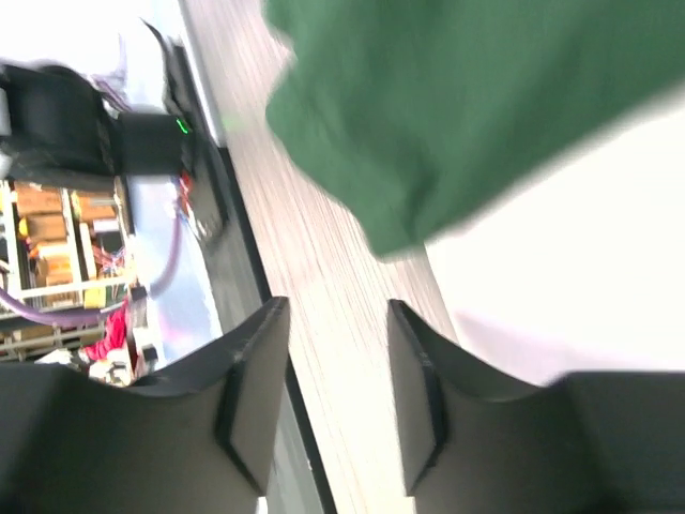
Q1. the camera and the spot at <122, 89> less than 100 centimetres apart? (yes/no)
A1. yes

Q2. Tell me: the spot at <472, 236> or the spot at <303, 302>, which is nearer the camera?
A2. the spot at <472, 236>

Q3. What's the camera's distance to the spot at <168, 54> (cm)?
A3. roughly 38.8 centimetres

Q4. The spot at <323, 485> is how far from the camera (cm)?
A4. roughly 26.3 centimetres

Q5. Between the spot at <136, 111> and the spot at <652, 59>, which is further from where the shot was taken?
A5. the spot at <136, 111>

Q6. The spot at <168, 54> is how far from the spot at <122, 89> (cm)?
A6. roughly 28.6 centimetres

Q7. What's the straight distance from the spot at <303, 302> over to the spot at <323, 485> (cm)?
A7. roughly 11.9 centimetres

